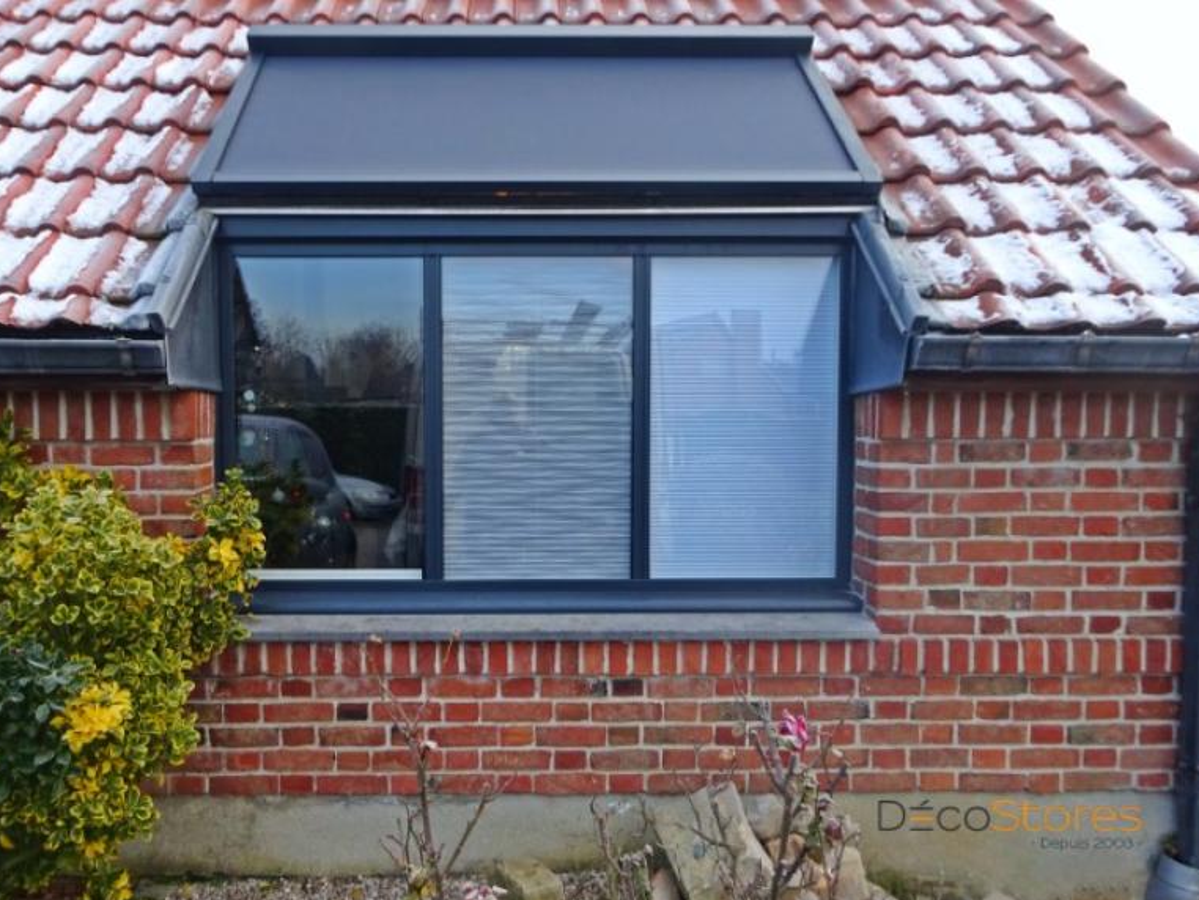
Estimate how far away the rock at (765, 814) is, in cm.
346.9
